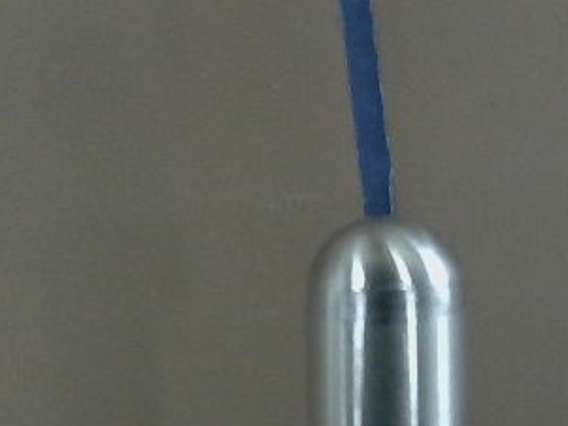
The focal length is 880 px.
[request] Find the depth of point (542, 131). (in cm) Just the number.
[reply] 26.1
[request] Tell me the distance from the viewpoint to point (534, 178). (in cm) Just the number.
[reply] 26.2
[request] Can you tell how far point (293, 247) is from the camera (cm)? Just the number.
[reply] 26.9
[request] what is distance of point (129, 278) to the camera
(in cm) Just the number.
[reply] 27.4
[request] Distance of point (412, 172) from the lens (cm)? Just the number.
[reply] 26.5
